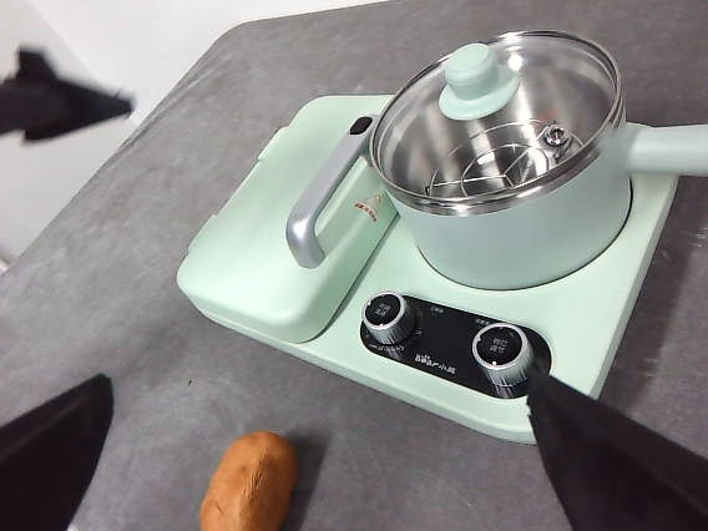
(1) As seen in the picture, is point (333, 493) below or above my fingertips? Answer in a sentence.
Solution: In the picture, point (333, 493) is below the fingertips.
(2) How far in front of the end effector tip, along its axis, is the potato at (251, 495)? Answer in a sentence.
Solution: The approach-axis offset between the TCP and the potato at (251, 495) is 19.4 centimeters.
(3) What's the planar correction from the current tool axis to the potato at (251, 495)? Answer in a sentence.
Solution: Aligning the claw with the potato at (251, 495) in the gripper's own frame takes 4.7 centimeters to the left and 21.8 centimeters down.
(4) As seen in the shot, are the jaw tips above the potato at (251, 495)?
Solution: Yes.
